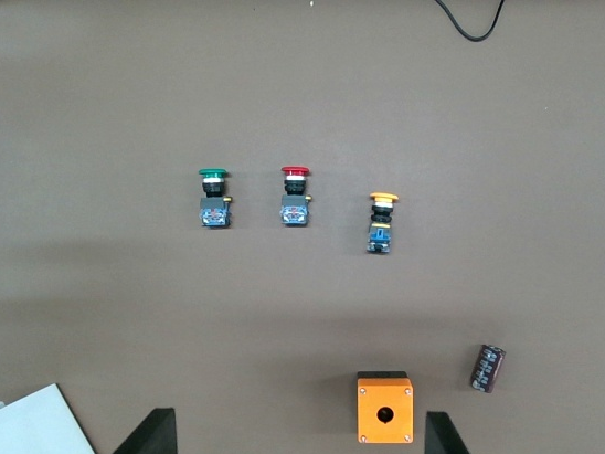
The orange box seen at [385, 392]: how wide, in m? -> It measures about 0.071 metres.
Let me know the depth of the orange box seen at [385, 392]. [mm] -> Its depth is about 562 millimetres.
